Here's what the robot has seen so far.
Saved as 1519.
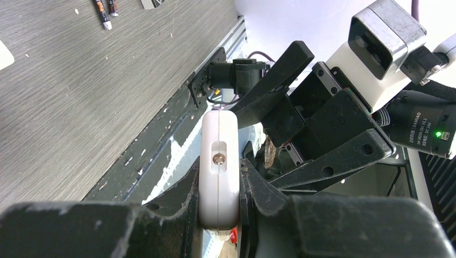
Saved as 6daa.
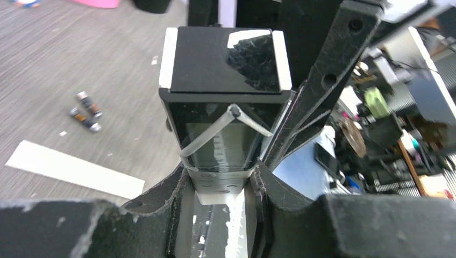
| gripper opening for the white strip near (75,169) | 1.2 inches |
